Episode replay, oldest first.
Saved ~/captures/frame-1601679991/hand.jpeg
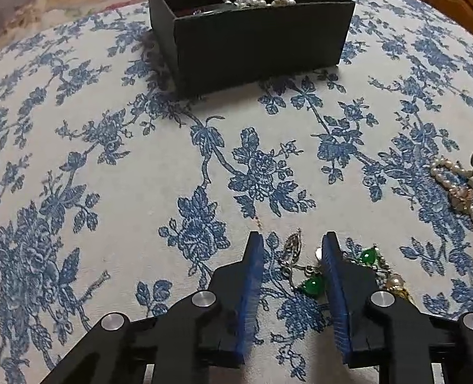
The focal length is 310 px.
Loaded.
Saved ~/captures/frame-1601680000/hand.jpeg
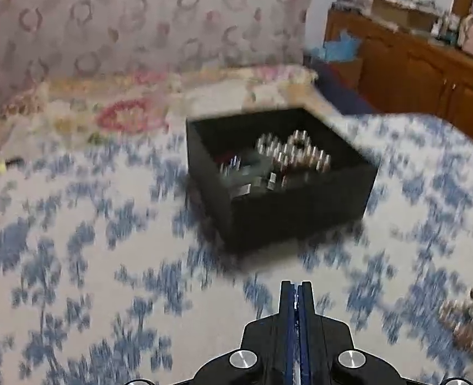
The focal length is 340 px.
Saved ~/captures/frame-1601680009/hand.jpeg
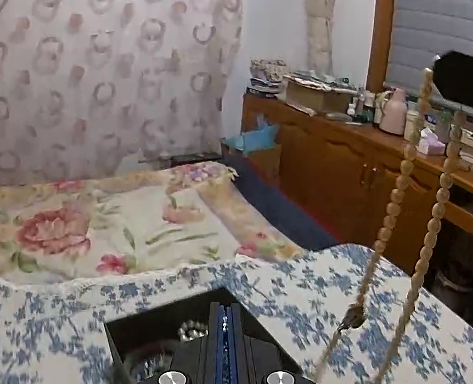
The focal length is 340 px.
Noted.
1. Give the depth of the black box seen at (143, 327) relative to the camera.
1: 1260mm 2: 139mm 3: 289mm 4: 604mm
3
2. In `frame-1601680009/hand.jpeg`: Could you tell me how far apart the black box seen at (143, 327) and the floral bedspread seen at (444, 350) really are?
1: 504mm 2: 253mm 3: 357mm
3
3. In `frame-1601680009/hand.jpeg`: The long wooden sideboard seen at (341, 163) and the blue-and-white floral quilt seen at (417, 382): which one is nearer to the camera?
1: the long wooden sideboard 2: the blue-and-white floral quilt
2
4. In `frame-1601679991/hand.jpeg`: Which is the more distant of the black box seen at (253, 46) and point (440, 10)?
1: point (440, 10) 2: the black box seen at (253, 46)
1
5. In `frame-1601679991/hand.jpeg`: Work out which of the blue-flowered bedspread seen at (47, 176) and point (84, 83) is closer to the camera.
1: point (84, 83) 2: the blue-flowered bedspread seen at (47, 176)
2
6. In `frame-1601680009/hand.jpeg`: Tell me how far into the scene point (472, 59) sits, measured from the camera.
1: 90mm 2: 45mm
1
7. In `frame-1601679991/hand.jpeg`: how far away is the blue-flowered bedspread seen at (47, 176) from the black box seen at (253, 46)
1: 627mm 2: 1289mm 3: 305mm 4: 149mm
4
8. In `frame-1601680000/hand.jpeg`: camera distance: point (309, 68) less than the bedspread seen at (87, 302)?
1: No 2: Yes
1
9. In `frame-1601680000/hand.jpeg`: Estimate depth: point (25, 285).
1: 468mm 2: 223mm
2
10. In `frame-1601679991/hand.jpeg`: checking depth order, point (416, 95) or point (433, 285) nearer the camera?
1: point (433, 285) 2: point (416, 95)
1
